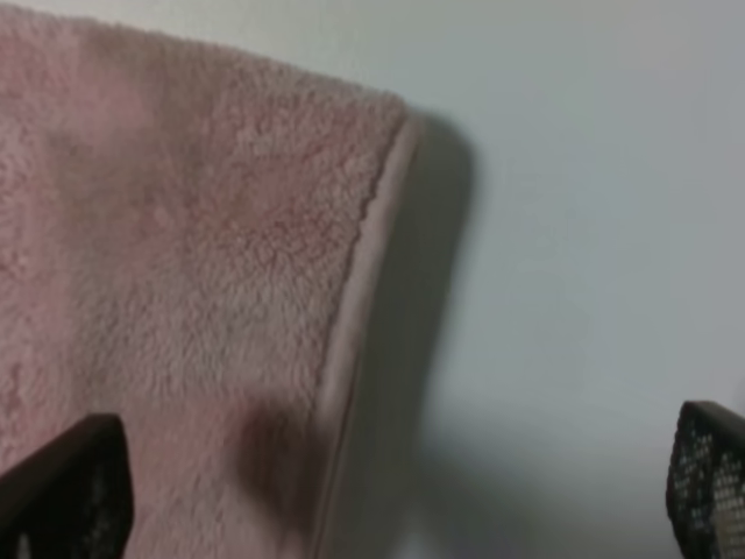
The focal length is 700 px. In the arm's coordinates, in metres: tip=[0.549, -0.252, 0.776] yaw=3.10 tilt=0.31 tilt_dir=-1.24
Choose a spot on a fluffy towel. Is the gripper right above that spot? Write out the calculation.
Fluffy towel: at (200, 192)
Spot straight below the gripper: (411, 393)
Error right in the image: about -0.041 m
Error up in the image: about 0.047 m
Image right, in the arm's axes = (cos(yaw), sin(yaw)) = (cos(3.10), sin(3.10)) = (-0.999, 0.042)
Image up, in the arm's axes = (-sin(yaw), cos(yaw)) = (-0.042, -0.999)
Move = error right * image right + error up * image up = -0.041 * (-0.999, 0.042) + 0.047 * (-0.042, -0.999) = (0.039, -0.049) m
Target = tip + move = (0.549, -0.252) + (0.039, -0.049) = (0.588, -0.301) m
Length of the move = sqrt(0.039^2 + (-0.049)^2) = 0.063 m
Lined up (within 0.02 m)? 0.063 >= 0.02, so no
